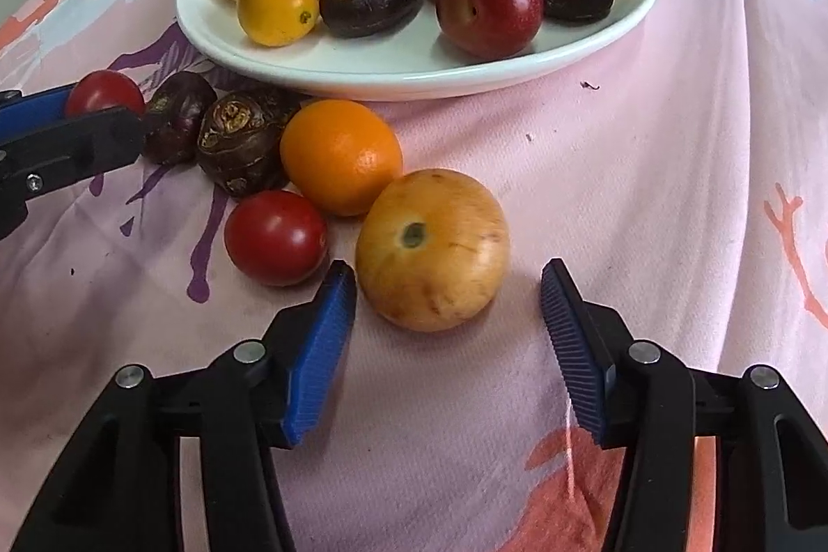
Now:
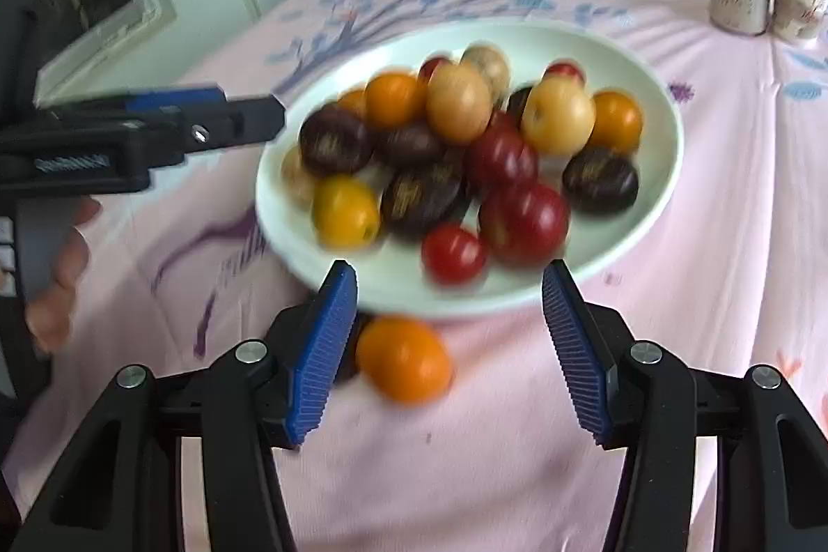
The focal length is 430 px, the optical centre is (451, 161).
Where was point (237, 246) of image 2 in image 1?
[153, 66]
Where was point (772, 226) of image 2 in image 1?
[751, 68]
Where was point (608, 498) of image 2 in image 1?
hidden
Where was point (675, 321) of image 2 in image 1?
[664, 137]
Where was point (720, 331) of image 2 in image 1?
[713, 153]
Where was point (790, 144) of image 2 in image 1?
[760, 8]
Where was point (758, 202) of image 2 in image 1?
[733, 46]
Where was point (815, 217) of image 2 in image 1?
[792, 72]
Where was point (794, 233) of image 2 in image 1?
[774, 80]
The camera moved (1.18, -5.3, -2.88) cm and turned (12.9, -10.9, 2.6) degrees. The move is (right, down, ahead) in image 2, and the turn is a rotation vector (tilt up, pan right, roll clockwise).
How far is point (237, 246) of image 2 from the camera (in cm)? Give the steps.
In image 1: (153, 66)
Lens distortion: too large to triangulate
Depth by eye ≈ 25.4 cm
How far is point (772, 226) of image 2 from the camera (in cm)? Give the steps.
In image 1: (751, 68)
Lens distortion: too large to triangulate
Depth by eye ≈ 18.3 cm
